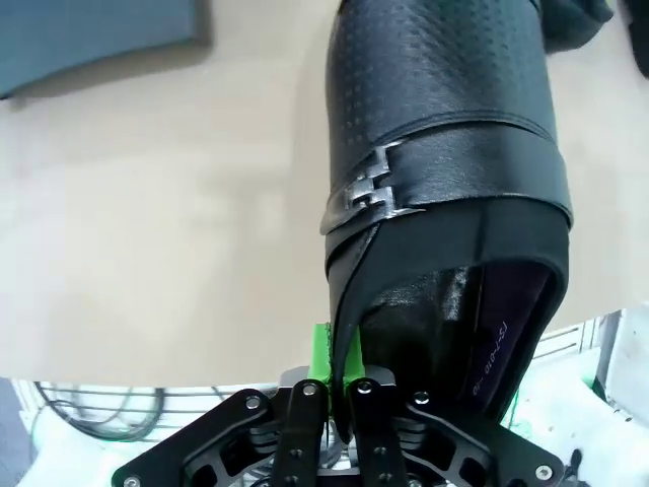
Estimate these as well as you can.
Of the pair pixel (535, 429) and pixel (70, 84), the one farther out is pixel (535, 429).
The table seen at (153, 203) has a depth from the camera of 28.7 centimetres.
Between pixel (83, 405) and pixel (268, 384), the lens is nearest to pixel (268, 384).
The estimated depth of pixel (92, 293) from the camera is 29.4 centimetres.
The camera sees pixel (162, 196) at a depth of 28.7 centimetres.
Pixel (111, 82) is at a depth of 26.2 centimetres.
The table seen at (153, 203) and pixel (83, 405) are 39.9 centimetres apart.
